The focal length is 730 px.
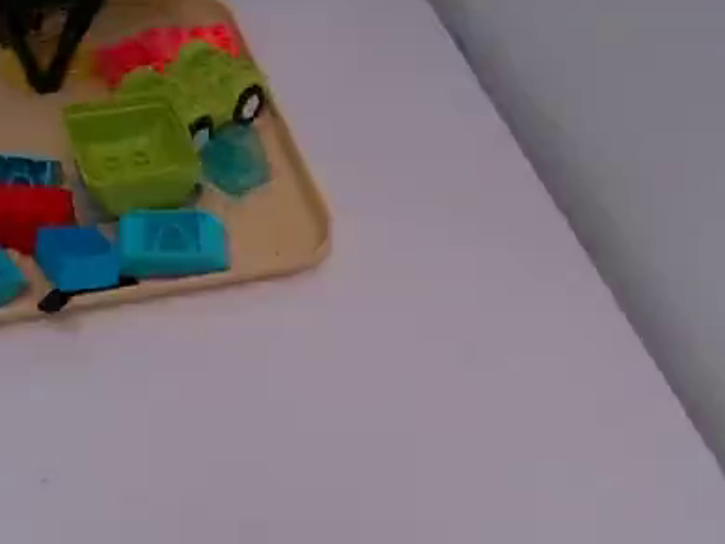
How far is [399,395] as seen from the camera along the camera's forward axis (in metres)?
0.388

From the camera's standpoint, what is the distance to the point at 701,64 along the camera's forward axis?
43.1 cm

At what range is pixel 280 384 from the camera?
1.232 feet

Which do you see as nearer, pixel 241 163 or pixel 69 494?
pixel 69 494

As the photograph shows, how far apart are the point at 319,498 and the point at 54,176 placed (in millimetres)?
228

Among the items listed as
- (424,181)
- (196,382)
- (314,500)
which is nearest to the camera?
(314,500)

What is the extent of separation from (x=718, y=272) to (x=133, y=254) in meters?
0.325

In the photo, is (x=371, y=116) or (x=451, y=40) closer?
(x=371, y=116)

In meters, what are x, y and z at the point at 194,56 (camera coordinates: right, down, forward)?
(-0.110, -0.139, 0.483)

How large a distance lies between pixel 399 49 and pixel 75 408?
382 mm

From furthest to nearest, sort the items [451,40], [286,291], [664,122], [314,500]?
[451,40] → [664,122] → [286,291] → [314,500]

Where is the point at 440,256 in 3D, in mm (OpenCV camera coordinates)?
(47, -9, 460)

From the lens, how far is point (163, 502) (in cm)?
32.2

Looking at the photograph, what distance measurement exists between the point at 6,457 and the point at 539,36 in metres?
0.448

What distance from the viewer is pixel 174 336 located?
1.246ft

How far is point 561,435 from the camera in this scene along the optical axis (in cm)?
39.8

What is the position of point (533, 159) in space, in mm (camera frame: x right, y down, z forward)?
(127, -83, 569)

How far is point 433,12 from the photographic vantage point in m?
0.635

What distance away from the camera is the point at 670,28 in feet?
1.470

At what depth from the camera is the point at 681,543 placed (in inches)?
14.68

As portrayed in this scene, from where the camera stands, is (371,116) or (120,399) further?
(371,116)

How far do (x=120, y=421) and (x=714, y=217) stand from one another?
343mm

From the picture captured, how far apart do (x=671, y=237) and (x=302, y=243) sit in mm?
222
